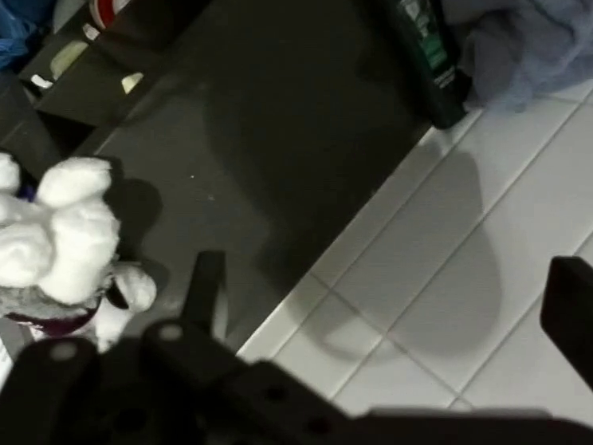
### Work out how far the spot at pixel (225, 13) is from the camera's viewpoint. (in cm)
41 cm

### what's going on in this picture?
a black gripper is over a dark surface next to white tiles, with a fluffy white and grey item on the left, a dark bottle with a green label at the top and a grey-blue cloth in the top right corner.

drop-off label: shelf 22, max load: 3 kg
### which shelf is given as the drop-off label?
the drop-off label is shelf 22.

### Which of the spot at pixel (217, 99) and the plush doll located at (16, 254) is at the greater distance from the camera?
the spot at pixel (217, 99)

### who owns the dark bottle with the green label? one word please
unknown

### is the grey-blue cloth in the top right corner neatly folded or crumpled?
crumpled

